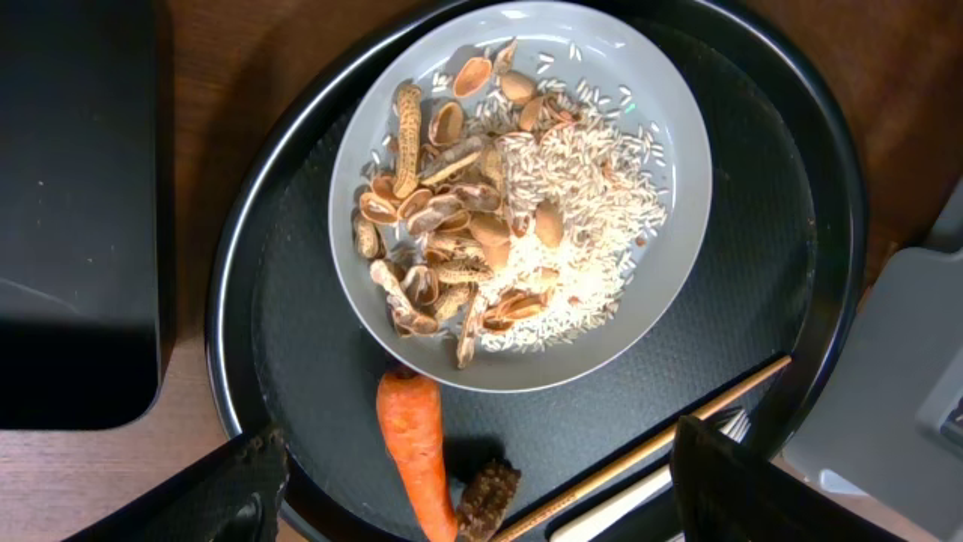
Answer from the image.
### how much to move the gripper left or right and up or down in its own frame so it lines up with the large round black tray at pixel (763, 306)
To center the large round black tray at pixel (763, 306) on the tool axis, the gripper moves 17.6 cm right and 8.1 cm down.

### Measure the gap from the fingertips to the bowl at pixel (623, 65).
The fingertips are 19.1 cm from the bowl at pixel (623, 65).

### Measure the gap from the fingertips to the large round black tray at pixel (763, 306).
The fingertips are 27.3 cm from the large round black tray at pixel (763, 306).

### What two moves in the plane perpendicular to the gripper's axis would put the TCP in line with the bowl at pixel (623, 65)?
The sideways and vertical offset from the gripper's axis to the bowl at pixel (623, 65) is 6.5 cm right and 5.9 cm up.

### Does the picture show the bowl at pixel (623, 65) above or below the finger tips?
In the picture, the bowl at pixel (623, 65) is above the finger tips.

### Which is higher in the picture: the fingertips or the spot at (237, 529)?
The fingertips are higher in the picture.

